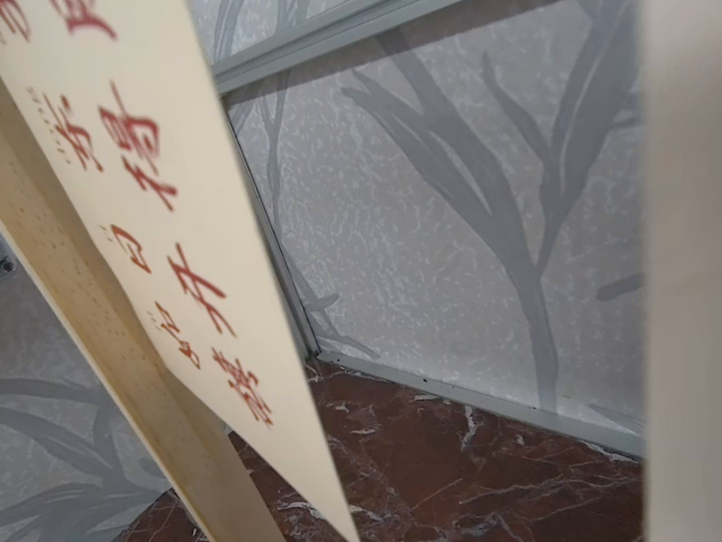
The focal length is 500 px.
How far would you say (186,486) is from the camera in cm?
17.1

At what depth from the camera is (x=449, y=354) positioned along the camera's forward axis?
626 millimetres

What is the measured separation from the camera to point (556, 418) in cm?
54.4

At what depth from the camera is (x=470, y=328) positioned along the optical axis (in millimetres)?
583

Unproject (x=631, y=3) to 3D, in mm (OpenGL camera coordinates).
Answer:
(167, 153, -358)

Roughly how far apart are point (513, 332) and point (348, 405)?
8.87 inches

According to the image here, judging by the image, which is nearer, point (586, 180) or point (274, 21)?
point (586, 180)

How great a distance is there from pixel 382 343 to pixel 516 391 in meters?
0.194

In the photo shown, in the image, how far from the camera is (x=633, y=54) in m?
0.370

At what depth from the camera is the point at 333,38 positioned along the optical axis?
0.477 meters

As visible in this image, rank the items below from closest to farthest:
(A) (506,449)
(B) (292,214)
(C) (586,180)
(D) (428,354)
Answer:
1. (C) (586,180)
2. (A) (506,449)
3. (D) (428,354)
4. (B) (292,214)

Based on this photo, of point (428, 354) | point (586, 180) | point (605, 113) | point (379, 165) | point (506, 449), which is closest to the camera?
point (605, 113)

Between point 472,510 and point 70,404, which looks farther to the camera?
point 70,404

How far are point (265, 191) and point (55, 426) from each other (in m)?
0.393

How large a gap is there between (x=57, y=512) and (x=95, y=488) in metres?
0.050

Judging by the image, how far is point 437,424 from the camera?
561 millimetres

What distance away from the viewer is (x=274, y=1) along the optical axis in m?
0.543

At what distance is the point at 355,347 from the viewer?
751 millimetres

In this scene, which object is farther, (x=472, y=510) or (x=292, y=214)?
(x=292, y=214)

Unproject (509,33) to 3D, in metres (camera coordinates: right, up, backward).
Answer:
(0.107, 0.161, -0.412)

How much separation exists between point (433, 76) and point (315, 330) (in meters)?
0.436

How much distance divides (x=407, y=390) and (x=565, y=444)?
0.197 m

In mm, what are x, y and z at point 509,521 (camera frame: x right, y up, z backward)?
(129, -208, -433)
